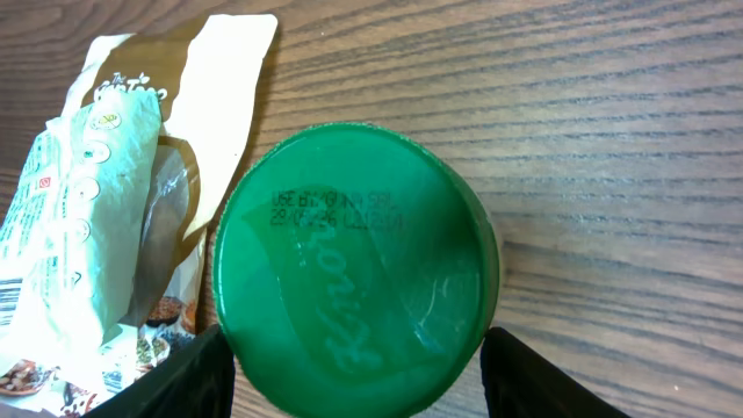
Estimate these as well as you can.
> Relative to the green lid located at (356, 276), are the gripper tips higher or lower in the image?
Lower
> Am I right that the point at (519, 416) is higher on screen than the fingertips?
No
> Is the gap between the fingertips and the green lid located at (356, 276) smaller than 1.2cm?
No
